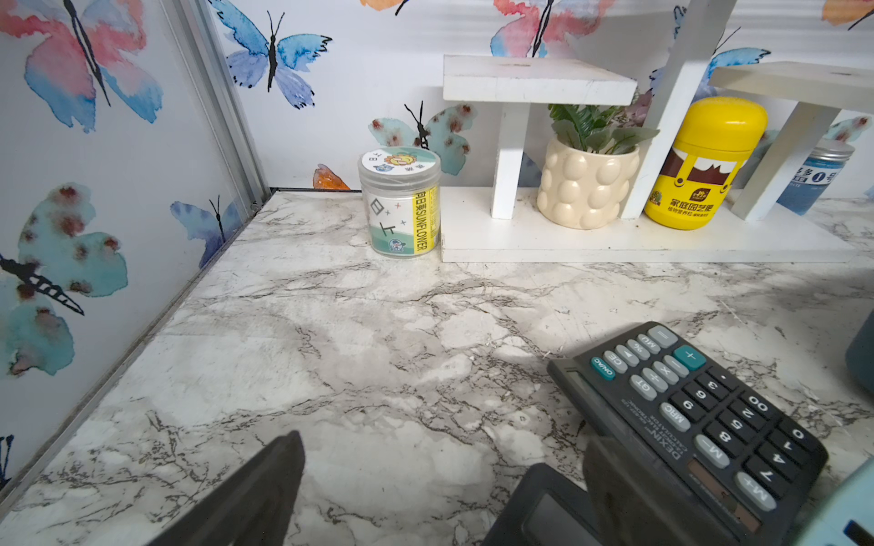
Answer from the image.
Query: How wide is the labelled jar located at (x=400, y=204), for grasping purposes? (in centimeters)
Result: 7 centimeters
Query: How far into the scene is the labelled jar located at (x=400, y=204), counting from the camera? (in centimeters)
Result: 30 centimeters
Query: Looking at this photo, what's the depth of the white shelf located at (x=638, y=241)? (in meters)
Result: 0.34 meters
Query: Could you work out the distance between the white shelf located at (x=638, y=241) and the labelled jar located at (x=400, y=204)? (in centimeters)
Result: 26 centimeters
